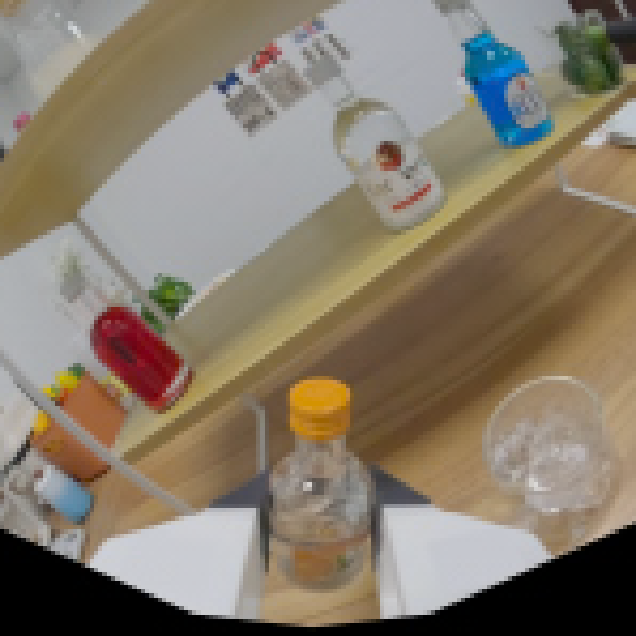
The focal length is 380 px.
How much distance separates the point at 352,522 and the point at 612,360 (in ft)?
0.76

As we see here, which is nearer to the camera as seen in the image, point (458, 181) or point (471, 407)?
point (458, 181)

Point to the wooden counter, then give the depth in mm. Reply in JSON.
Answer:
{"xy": [539, 326], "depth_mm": 280}

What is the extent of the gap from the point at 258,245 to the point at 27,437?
5.280ft

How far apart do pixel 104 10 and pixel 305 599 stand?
99.51 inches

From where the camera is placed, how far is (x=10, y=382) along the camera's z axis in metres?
0.80

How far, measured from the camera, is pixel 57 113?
0.392ft

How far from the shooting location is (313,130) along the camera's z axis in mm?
1789

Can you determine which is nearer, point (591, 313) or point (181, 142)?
point (591, 313)

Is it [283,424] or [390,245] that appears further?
[283,424]

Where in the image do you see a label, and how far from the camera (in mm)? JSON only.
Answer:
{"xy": [386, 164], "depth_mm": 167}

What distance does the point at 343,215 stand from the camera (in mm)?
281

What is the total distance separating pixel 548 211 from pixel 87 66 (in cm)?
46.6

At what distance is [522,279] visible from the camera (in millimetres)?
333

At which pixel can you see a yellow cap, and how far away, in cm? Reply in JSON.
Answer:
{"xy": [322, 407], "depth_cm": 8.9}

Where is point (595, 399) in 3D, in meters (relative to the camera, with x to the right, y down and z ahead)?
(0.128, 0.040, 0.134)

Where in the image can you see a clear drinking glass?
[548,446]

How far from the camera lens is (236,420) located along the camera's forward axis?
47.8 cm

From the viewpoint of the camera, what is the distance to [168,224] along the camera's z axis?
6.236 ft

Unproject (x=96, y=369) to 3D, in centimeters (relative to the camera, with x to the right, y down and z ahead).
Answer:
(-44.3, 11.0, 65.0)

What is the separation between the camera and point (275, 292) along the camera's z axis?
0.815 feet
